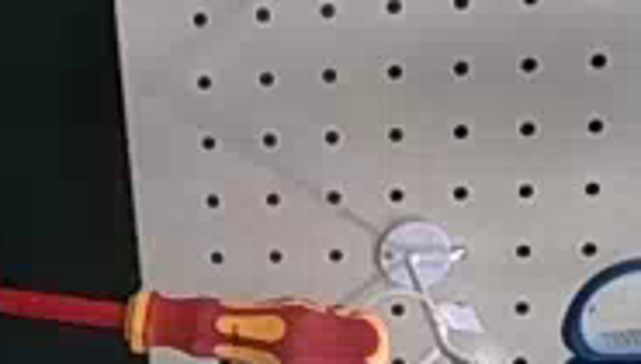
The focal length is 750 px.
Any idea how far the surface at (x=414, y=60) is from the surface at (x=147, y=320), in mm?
164 mm

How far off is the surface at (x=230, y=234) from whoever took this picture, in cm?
37 cm

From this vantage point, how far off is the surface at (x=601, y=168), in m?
0.36 m

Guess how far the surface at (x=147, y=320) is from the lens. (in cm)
29 cm

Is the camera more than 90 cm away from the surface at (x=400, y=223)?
nope

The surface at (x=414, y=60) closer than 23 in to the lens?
yep

